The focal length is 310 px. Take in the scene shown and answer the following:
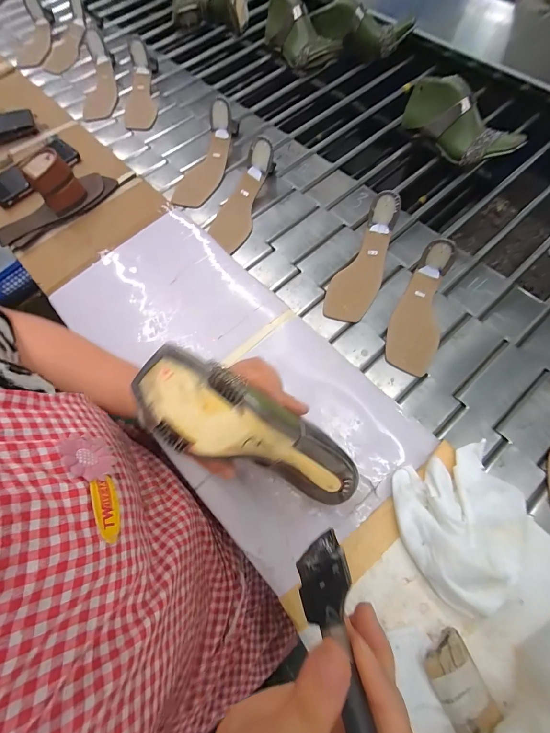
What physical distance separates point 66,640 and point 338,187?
68.3 centimetres

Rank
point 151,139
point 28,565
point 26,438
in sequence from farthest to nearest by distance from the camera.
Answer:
point 151,139, point 26,438, point 28,565

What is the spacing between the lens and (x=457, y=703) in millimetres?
260

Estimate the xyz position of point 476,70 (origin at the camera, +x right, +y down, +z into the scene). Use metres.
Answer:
(0.440, -0.648, 0.675)

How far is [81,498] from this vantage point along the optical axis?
19.1cm

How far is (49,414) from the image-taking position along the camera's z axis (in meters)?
0.223

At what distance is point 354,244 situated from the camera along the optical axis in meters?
0.538

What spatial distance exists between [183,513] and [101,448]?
10.7cm

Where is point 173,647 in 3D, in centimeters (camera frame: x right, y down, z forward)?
(-7.2, 20.0, 22.0)

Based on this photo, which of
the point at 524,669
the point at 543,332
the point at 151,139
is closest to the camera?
the point at 524,669

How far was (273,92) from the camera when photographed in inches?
28.24

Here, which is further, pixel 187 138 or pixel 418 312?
pixel 187 138

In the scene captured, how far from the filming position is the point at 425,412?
1.394 feet

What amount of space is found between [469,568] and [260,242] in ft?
1.708

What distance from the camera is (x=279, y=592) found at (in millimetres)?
322

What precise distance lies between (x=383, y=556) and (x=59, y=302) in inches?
21.55

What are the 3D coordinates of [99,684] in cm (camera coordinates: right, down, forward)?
(-9.4, 17.0, 16.5)

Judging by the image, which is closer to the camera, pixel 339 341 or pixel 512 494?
pixel 512 494

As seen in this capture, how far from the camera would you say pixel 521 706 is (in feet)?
0.826

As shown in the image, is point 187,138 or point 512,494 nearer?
point 512,494

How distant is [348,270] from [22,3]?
119.5 cm

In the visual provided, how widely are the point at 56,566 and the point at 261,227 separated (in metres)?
0.537

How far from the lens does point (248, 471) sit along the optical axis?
1.187 feet
